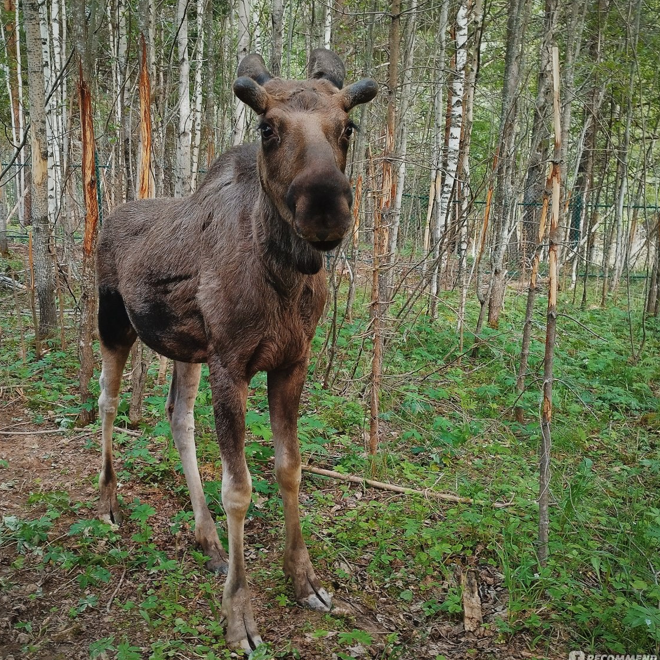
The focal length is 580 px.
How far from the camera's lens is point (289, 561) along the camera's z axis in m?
3.93

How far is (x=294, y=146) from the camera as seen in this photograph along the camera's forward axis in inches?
119

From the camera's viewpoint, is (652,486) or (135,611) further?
(652,486)

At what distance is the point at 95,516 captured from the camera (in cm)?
474

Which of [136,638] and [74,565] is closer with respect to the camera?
[136,638]

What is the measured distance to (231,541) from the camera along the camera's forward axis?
11.9 ft

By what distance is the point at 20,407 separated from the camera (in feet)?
22.4

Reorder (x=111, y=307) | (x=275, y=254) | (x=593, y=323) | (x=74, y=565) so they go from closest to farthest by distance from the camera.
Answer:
(x=275, y=254) < (x=74, y=565) < (x=111, y=307) < (x=593, y=323)

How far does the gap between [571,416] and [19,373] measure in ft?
22.7

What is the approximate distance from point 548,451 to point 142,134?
4619mm

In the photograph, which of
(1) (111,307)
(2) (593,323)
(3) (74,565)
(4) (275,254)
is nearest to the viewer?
(4) (275,254)

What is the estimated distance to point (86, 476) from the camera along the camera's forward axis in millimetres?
5467

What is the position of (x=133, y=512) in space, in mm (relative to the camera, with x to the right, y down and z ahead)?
(-1562, 1448, 4617)

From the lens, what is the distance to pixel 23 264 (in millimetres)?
14858

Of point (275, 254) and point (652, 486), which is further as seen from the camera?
point (652, 486)

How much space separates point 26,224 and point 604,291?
17809mm

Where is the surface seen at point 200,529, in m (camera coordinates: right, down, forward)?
(-0.99, 1.52, 4.43)

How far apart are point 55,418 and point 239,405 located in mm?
3968

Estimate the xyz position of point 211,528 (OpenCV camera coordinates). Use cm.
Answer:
(-90, 150, 441)

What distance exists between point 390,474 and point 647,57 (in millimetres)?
14589

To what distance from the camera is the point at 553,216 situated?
11.0 feet

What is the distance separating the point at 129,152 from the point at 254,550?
16.3ft

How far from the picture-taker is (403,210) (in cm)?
1988
